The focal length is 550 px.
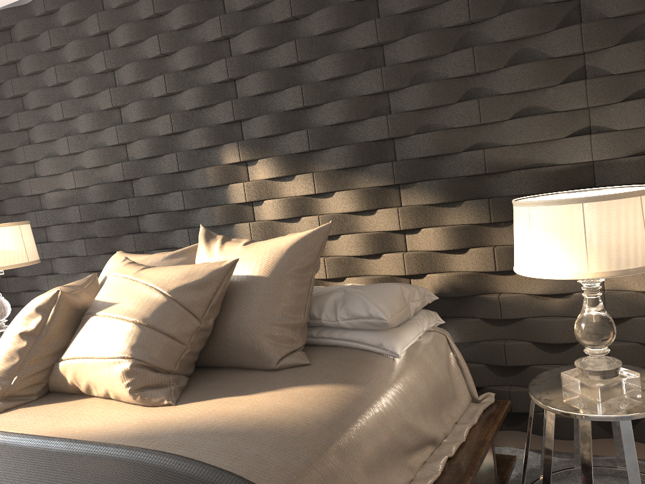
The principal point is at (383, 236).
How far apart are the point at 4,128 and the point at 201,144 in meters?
1.61

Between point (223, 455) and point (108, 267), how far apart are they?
138 cm

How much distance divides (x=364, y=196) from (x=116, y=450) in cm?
143

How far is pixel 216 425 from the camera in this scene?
148 cm

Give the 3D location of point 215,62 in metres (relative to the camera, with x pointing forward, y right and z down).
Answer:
(2.70, -0.82, -0.85)

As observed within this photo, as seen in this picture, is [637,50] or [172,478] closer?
[172,478]

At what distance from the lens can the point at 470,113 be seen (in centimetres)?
221

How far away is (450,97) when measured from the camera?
225 centimetres

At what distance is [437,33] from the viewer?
2.23m

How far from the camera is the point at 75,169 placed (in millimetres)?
3247

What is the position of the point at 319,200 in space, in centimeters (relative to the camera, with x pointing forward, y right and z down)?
(260, -30, -17)

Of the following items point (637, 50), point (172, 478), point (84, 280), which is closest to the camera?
point (172, 478)

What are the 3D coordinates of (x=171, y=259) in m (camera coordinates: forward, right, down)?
(2.30, -0.88, 0.09)

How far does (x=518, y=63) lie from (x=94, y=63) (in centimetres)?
231

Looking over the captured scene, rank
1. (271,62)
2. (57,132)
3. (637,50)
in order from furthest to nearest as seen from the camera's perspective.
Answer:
(57,132), (271,62), (637,50)

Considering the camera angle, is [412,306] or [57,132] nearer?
[412,306]

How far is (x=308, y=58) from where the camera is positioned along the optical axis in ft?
8.14

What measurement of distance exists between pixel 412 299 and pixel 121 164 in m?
1.85

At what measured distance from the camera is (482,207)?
224cm

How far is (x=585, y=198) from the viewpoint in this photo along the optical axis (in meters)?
1.52

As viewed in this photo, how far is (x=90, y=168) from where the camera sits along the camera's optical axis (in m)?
3.17

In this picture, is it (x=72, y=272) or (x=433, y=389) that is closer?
(x=433, y=389)

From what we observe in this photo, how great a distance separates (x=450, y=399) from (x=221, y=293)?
93 cm
